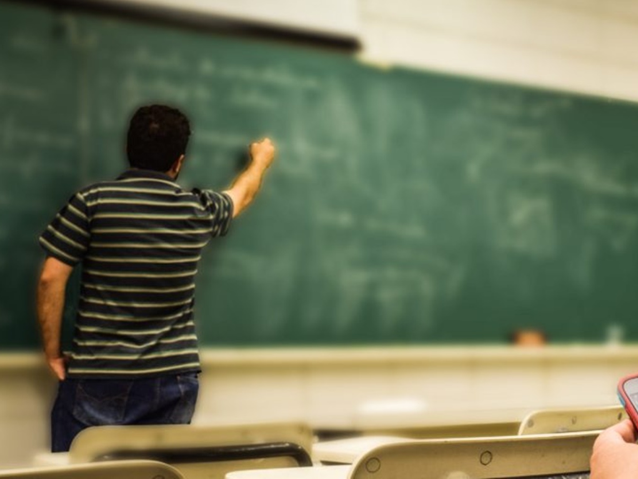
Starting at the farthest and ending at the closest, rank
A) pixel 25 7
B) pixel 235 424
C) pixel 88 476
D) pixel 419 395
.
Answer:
pixel 419 395 → pixel 25 7 → pixel 235 424 → pixel 88 476

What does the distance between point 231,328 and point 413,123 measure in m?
1.21

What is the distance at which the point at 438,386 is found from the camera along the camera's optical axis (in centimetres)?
407

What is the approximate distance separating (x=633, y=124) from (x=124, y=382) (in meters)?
3.22

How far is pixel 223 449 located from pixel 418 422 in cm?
180

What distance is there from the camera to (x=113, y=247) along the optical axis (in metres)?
2.36

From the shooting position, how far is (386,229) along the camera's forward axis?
3.99 m

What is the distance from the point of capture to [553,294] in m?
4.42

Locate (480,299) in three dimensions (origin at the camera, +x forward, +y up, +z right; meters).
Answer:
(4.22, -0.26, 0.70)

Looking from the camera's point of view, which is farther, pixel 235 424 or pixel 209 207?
pixel 209 207

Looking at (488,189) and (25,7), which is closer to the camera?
(25,7)

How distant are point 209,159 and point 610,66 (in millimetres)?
2200

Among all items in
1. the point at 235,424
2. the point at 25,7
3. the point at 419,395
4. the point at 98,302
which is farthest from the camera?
the point at 419,395

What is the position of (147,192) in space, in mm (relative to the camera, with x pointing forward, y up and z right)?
(2384, 114, -420)

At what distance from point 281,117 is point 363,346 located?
0.97 meters

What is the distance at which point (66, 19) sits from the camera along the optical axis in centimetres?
320

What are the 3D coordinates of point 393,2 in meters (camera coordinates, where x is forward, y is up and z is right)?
(4.02, 0.98, 0.31)

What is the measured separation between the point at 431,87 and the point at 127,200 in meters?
2.08

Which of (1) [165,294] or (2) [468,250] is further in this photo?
(2) [468,250]

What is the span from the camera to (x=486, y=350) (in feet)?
13.7

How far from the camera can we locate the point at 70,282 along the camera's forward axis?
2.51 m

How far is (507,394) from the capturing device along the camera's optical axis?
4.23 m

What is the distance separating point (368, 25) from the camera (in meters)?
3.94
